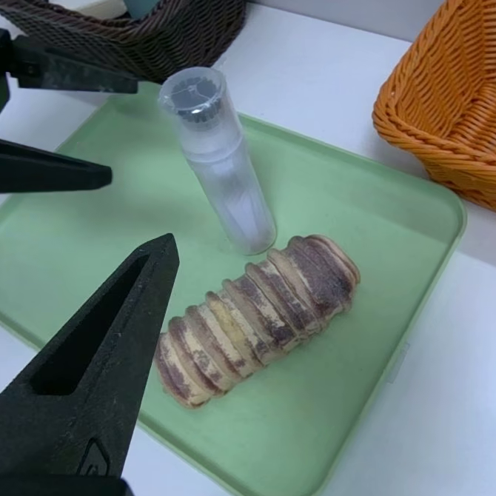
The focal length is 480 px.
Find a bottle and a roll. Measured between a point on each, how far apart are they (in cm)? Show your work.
Bottle: at (217, 160), depth ≈ 28.9 cm
Roll: at (255, 319), depth ≈ 31.3 cm
Offset across the image ≈ 10.0 cm
Depth offset = 31.3 − 28.9 = 2.4 cm
Distance = √(offset across the image² + depth offset²) = √(10.0² + 2.4²) = 10.3 cm
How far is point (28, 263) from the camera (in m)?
0.415
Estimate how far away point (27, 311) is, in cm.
39.1
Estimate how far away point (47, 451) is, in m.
0.062
